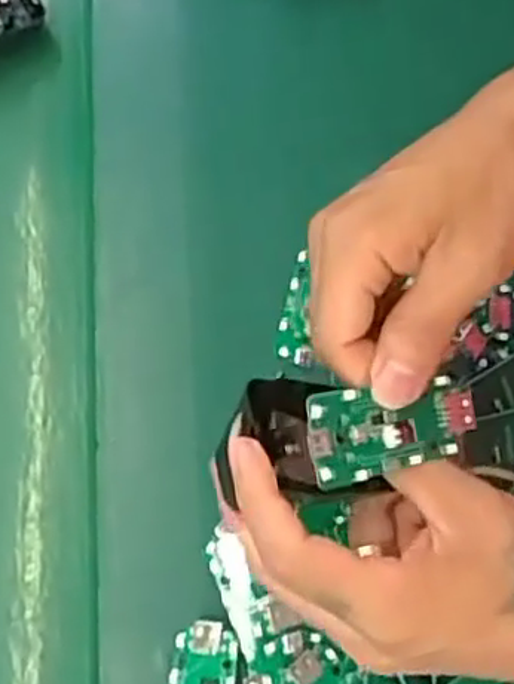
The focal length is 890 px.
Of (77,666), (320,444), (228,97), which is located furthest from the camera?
(228,97)

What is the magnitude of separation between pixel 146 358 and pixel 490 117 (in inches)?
8.61

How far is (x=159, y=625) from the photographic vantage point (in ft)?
1.445

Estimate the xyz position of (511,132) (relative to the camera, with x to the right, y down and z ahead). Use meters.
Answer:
(0.093, -0.076, 0.313)

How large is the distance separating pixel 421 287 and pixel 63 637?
0.256m

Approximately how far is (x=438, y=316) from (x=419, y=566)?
8.3 centimetres

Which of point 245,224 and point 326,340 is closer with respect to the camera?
point 326,340

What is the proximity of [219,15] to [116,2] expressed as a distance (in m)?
0.059

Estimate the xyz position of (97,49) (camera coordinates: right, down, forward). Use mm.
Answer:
(-90, -163, 486)

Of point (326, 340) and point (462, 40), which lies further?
point (462, 40)

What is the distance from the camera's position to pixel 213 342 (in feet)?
1.525

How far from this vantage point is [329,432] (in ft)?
1.030

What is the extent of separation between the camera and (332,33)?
0.506 meters

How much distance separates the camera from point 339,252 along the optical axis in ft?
1.016

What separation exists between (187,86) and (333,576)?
0.991 ft

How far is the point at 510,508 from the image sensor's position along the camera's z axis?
320 mm

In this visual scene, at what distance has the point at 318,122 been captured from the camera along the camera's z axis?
49.9cm

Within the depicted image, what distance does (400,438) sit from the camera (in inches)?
12.72

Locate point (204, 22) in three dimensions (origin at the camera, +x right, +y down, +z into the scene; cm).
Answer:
(-3.1, -18.5, 49.9)

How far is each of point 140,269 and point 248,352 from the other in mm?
71

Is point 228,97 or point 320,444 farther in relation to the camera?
point 228,97

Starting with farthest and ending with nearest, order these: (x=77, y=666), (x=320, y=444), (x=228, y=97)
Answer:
(x=228, y=97)
(x=77, y=666)
(x=320, y=444)

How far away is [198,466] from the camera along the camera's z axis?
453 mm
